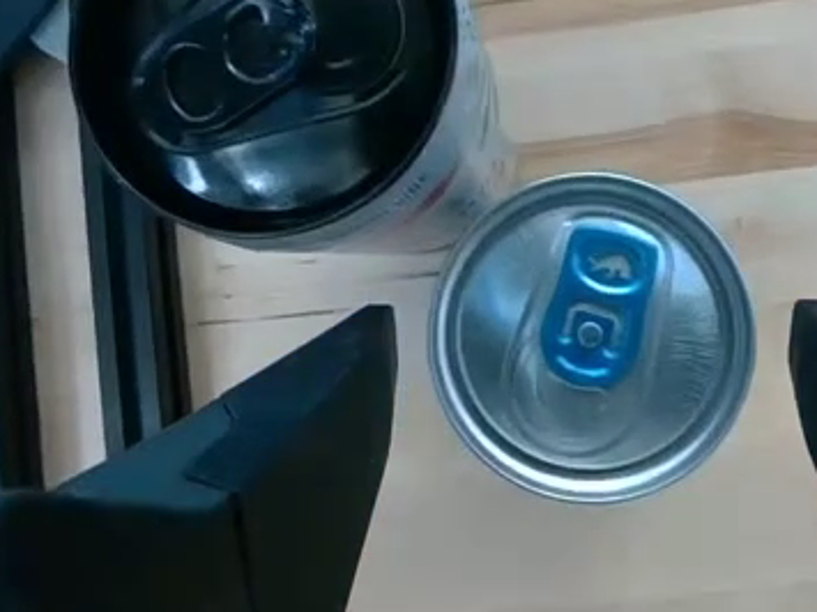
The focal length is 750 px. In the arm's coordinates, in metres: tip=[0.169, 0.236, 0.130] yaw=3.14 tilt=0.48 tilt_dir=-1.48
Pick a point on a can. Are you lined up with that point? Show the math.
Can: at (592, 311)
Going straight down, the gripper lands at: (587, 338)
Offset right in the picture: about 0.001 m
Offset up in the picture: about 0.004 m
Picture right, in the arm's axes = (cos(yaw), sin(yaw)) = (cos(3.14), sin(3.14)) = (-1.000, 0.002)
Picture up, in the arm's axes = (-sin(yaw), cos(yaw)) = (-0.002, -1.000)
Move = offset right * picture right + offset up * picture up = 0.001 * (-1.000, 0.002) + 0.004 * (-0.002, -1.000) = (-0.001, -0.004) m
Goal = tip + move = (0.169, 0.236) + (-0.001, -0.004) = (0.168, 0.232) m
Length of the move = sqrt((-0.001)^2 + (-0.004)^2) = 0.004 m
Lined up (within 0.02 m)? 0.004 < 0.02, so yes
